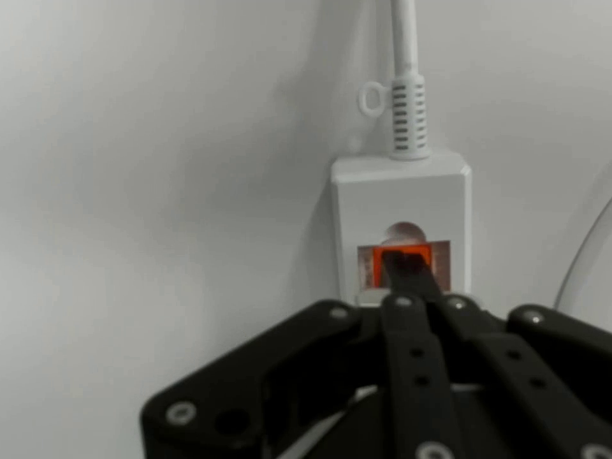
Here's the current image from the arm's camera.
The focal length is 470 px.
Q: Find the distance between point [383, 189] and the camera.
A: 17.3 centimetres
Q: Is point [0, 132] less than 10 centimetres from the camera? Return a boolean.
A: false
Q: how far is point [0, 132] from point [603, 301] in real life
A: 27.9 centimetres
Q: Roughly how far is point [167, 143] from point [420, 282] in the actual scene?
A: 12.7 centimetres
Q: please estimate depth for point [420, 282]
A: 14.2 centimetres
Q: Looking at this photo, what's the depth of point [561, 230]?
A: 19.9 centimetres
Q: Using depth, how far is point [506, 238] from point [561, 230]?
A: 2.3 centimetres
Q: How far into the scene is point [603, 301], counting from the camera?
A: 20.7 centimetres
